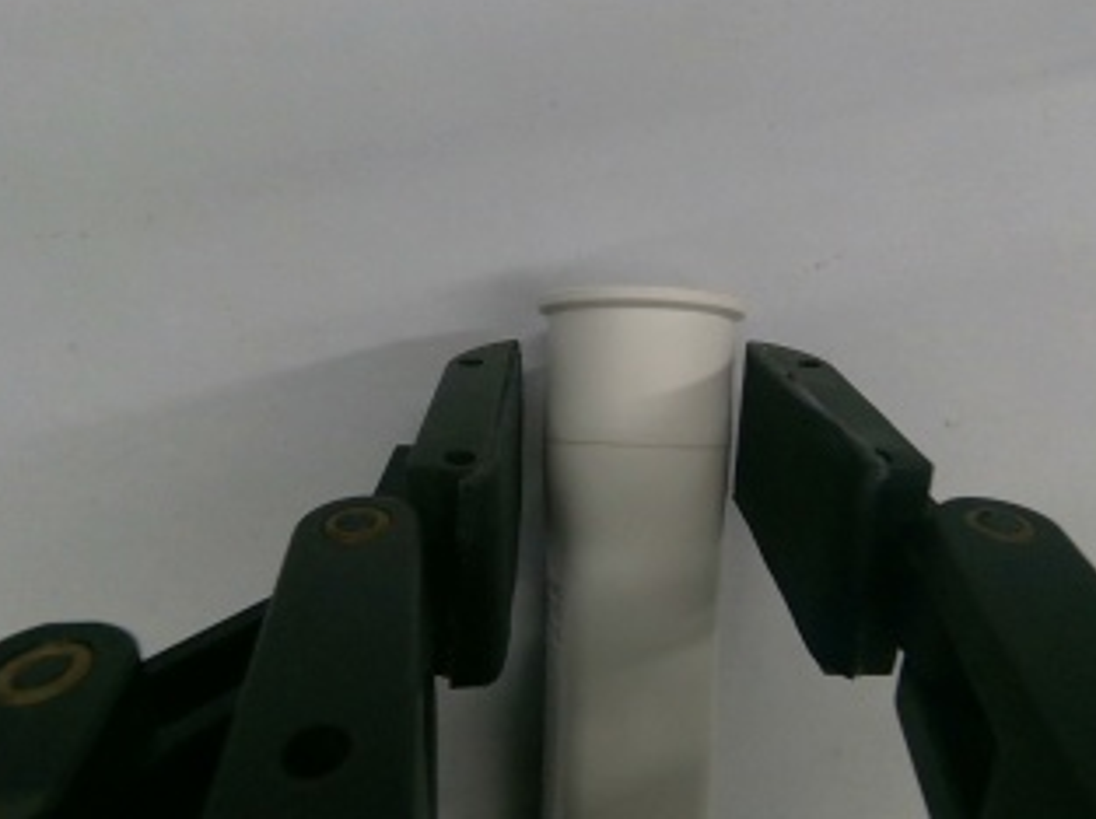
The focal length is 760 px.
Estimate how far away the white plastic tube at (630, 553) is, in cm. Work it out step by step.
Actual size ~ 2.0 cm
Edge pixels: (551, 553), (719, 553)
Size in the image = 719 - 551 = 168 px
Depth = focal length * actual size / size in the image = 760 * 2.0 / 168 = 9.0 cm
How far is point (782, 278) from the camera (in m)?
0.117
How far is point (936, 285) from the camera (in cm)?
12.0
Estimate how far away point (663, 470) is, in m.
0.087
